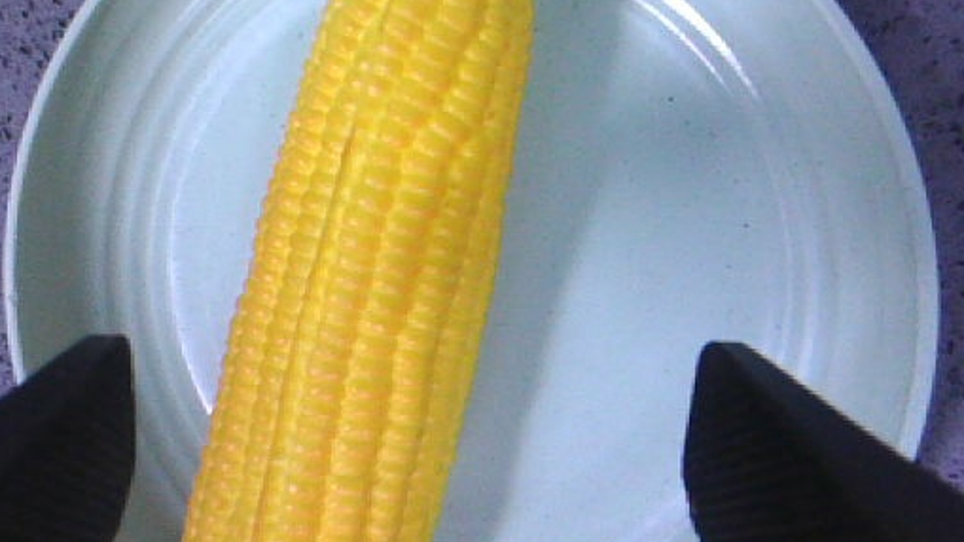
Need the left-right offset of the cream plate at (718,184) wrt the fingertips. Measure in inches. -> right: 2.4 in
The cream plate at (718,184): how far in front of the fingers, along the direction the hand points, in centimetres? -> 7.4 cm
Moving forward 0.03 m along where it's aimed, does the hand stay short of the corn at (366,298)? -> yes
